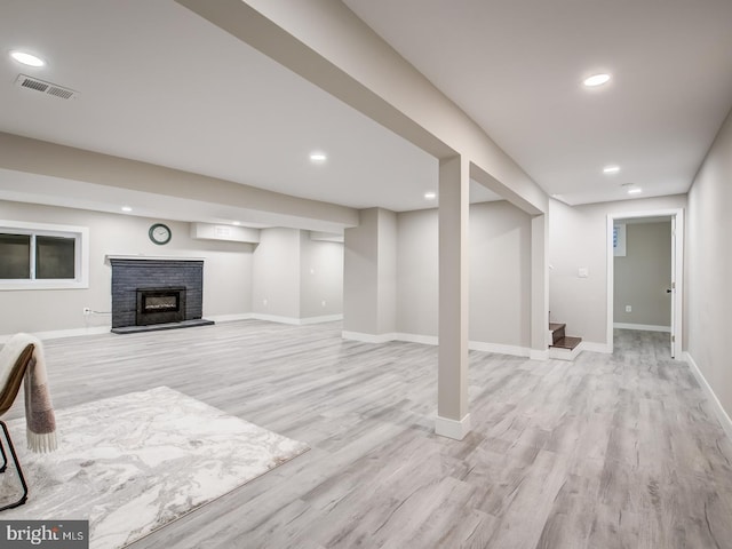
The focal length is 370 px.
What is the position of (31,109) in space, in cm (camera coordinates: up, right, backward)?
(121, -245, -269)

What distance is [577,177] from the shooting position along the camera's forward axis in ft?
14.5

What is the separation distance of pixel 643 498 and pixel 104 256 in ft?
28.2

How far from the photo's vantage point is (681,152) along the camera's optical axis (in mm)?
3510

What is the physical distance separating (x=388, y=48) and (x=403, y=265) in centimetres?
507

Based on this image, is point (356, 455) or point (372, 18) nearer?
point (372, 18)

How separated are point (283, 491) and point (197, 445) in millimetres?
878

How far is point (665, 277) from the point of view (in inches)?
295

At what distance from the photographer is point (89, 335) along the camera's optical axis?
6.90 meters

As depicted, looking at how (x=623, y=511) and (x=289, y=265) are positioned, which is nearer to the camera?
(x=623, y=511)

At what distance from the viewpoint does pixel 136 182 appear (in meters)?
3.88

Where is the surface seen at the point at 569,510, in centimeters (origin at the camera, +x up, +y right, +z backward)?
(-122, 105, -191)

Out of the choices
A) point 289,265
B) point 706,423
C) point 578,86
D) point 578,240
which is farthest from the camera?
point 289,265

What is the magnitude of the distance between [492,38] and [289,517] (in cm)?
263

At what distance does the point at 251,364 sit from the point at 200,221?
451 centimetres

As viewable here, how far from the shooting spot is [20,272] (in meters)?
6.36

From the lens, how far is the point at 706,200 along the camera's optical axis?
12.0ft

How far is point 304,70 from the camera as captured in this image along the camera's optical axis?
1614 mm

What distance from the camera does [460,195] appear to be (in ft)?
8.96

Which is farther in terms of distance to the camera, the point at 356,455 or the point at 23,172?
the point at 23,172

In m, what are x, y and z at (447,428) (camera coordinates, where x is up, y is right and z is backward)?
(-1.16, 0.61, -2.77)

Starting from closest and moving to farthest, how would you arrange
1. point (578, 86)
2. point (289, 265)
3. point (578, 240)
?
point (578, 86)
point (578, 240)
point (289, 265)

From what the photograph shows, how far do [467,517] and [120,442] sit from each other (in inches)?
94.0
